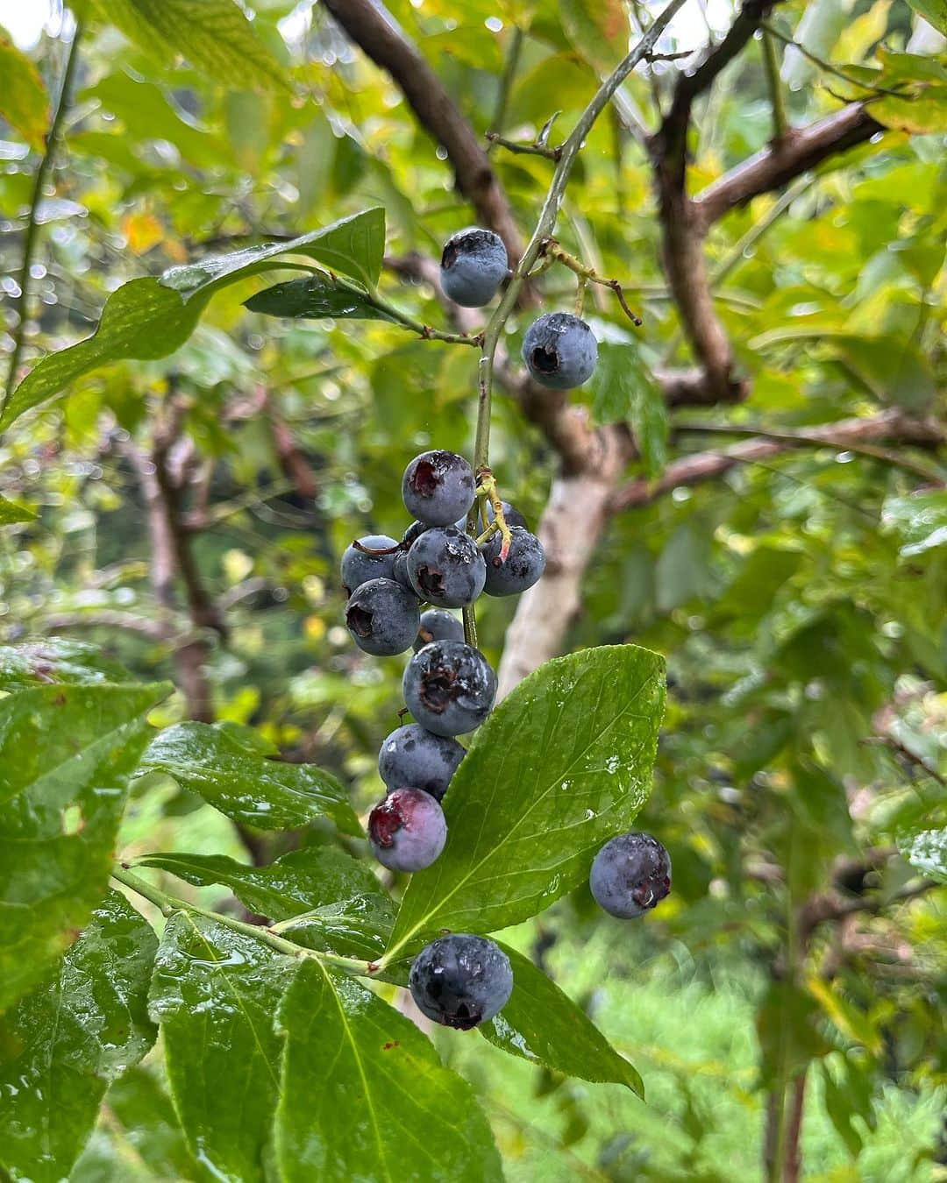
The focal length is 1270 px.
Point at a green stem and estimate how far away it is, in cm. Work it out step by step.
Location: (234, 925)
Edge pixels: (111, 875), (367, 975)
Apparent size = √((367 - 111)² + (975 - 875)²) = 275 px
Actual size ≈ 4.1 cm
Distance = focal length · actual size / apparent size = 1270 · 4.1 / 275 = 18.9 cm
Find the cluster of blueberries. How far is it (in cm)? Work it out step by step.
Location: (460, 666)
Edge pixels: (460, 234), (466, 1027)
Apparent size = √((466 - 460)² + (1027 - 234)²) = 793 px
Actual size ≈ 12.2 cm
Distance = focal length · actual size / apparent size = 1270 · 12.2 / 793 = 19.5 cm
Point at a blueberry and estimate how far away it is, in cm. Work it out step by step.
Location: (460, 980)
Edge pixels: (409, 984), (511, 976)
Apparent size = √((511 - 409)² + (984 - 976)²) = 102 px
Actual size ≈ 1.5 cm
Distance = focal length · actual size / apparent size = 1270 · 1.5 / 102 = 18.7 cm
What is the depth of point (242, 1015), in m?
0.17
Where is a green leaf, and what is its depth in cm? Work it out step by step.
Location: (541, 791)
Edge pixels: (389, 957), (648, 649)
Apparent size = √((648 - 389)² + (957 - 649)²) = 402 px
Actual size ≈ 5.8 cm
Distance = focal length · actual size / apparent size = 1270 · 5.8 / 402 = 18.3 cm
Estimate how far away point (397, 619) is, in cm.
20.6
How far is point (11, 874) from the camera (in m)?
0.15
